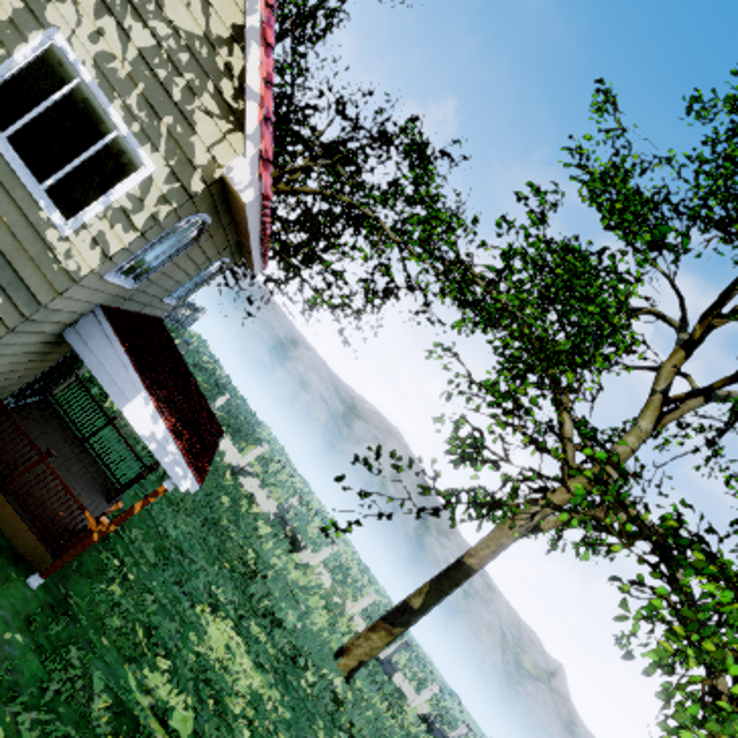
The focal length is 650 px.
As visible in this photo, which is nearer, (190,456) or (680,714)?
(680,714)

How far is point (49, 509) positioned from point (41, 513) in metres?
0.38

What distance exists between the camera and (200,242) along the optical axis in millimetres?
10541

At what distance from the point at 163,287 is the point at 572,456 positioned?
772 inches

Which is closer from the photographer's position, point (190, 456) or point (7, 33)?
point (7, 33)

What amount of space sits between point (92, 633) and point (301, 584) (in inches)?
725

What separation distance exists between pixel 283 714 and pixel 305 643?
5678mm

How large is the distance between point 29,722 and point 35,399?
7.70 metres

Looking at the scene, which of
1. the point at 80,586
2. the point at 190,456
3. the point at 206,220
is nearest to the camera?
the point at 206,220

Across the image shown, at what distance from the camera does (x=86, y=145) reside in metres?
7.63

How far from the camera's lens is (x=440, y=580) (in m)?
25.4

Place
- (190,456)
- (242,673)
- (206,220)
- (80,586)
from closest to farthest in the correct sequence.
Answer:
(206,220)
(190,456)
(80,586)
(242,673)

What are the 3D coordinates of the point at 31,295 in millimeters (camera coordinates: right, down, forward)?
(-4149, -892, 7547)

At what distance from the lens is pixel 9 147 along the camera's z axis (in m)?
7.46

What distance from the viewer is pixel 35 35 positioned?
24.4 ft

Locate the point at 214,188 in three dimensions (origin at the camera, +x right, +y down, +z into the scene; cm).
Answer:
(-197, -224, 808)

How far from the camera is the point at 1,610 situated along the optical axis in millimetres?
8552

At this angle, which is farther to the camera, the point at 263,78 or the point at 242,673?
the point at 242,673

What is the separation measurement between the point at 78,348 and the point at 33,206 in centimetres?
267

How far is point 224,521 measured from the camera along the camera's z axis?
24266 millimetres

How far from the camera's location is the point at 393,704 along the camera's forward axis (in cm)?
3118

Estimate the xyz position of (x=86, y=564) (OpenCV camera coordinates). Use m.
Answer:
(-5.52, 3.80, 11.83)

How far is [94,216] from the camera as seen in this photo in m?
7.63
